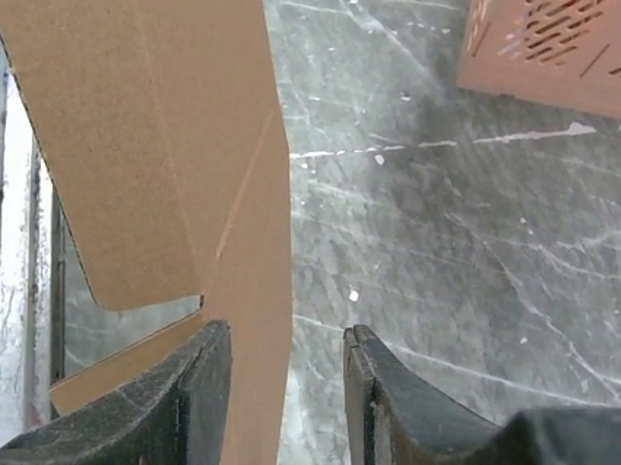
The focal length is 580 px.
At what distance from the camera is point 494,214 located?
45.2cm

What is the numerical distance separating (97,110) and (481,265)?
1.210 ft

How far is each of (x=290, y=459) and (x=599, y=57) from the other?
1.177 ft

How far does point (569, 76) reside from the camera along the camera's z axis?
0.433m

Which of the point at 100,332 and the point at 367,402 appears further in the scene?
the point at 100,332

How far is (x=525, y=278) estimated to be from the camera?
43.8cm

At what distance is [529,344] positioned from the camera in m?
0.426

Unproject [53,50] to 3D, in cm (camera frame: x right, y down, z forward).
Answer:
(-5.1, -3.6, 11.4)

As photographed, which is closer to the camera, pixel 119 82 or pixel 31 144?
pixel 119 82

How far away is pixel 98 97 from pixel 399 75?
0.394 meters

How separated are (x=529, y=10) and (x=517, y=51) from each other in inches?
1.85

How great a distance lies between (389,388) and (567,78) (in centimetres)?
40.9

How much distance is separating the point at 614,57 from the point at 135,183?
1.263 ft

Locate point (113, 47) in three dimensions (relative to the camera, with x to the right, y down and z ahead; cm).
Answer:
(-4.0, -3.7, 11.8)

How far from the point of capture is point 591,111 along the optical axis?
0.469 meters

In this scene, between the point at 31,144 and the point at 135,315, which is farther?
the point at 31,144

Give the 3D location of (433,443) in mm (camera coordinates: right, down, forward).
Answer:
(15, 26, 69)

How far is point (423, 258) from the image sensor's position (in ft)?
1.455

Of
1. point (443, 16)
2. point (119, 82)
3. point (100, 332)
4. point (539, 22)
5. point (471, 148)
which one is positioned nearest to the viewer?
point (119, 82)

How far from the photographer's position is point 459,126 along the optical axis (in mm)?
471

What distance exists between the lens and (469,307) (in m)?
0.433

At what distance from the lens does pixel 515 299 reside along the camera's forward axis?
43.5cm

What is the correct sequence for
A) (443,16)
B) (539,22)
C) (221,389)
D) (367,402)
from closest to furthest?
(367,402)
(221,389)
(539,22)
(443,16)
